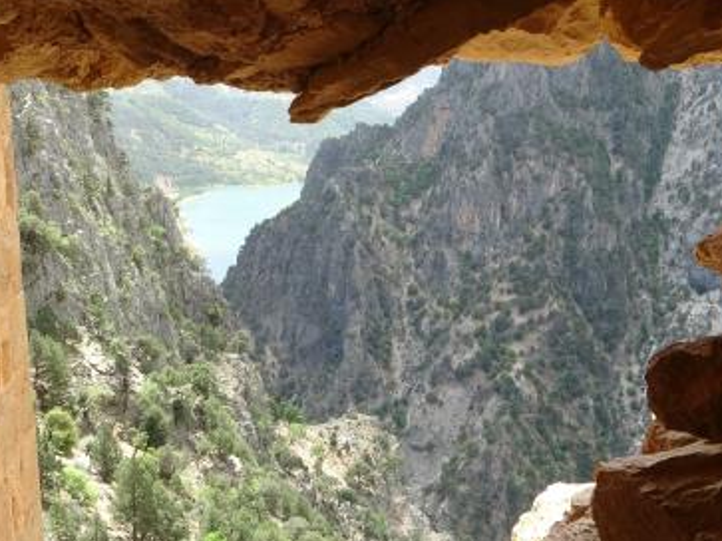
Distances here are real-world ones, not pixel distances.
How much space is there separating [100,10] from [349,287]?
55.4 m

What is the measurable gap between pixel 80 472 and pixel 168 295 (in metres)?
20.6

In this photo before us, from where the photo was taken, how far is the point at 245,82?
3063 mm

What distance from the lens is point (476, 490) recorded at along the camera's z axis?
45.8 metres

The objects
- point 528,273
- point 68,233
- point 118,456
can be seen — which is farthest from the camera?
point 528,273

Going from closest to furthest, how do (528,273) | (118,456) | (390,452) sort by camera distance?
1. (118,456)
2. (390,452)
3. (528,273)

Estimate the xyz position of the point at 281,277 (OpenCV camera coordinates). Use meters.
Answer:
(-4.98, 0.44, 63.52)

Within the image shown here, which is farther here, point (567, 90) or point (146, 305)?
point (567, 90)

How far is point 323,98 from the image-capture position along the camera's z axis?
2.95 metres

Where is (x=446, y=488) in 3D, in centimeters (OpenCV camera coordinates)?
(394, 1002, 4635)

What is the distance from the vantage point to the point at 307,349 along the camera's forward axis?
59.7 m

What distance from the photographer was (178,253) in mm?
40320

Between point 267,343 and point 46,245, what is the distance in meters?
38.5

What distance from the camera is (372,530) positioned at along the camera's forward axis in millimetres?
34247

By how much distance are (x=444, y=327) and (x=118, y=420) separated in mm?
32417

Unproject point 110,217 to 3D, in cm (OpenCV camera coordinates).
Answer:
(-854, -180, 3470)

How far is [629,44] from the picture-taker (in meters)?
3.21

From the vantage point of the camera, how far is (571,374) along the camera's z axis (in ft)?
159

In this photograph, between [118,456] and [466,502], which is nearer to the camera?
[118,456]

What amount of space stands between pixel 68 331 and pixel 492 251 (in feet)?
112

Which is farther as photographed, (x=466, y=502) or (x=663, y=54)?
(x=466, y=502)

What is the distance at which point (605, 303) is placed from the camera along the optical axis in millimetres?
52755

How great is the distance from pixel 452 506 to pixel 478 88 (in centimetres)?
2557
